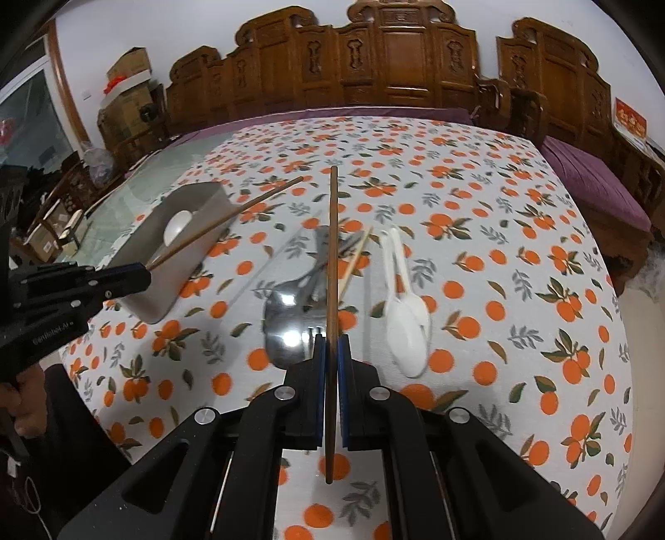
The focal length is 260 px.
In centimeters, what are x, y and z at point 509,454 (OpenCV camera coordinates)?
(4.9, 4.7, 4.4)

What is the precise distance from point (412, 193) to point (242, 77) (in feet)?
4.974

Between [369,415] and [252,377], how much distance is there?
0.149 meters

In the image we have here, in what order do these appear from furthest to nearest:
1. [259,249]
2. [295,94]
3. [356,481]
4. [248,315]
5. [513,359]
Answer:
[295,94]
[259,249]
[248,315]
[513,359]
[356,481]

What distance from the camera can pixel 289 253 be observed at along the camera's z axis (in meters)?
0.278

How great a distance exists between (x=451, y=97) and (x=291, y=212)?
1.107 meters

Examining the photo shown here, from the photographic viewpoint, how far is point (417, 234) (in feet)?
0.880

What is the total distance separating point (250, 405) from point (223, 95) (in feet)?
5.949

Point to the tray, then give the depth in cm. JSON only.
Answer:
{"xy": [166, 291], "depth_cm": 24.9}

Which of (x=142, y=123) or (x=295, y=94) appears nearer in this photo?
(x=295, y=94)

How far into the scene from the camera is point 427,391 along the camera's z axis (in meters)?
0.167

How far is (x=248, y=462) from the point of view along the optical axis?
0.050 m

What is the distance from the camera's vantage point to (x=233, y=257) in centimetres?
29.1

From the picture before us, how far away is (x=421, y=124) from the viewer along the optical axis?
49.8cm

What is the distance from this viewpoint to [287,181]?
38.5 centimetres

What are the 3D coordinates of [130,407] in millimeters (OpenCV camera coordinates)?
(-209, 133, 180)

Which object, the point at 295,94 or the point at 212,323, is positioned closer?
the point at 212,323

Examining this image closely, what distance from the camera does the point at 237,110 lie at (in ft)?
4.146
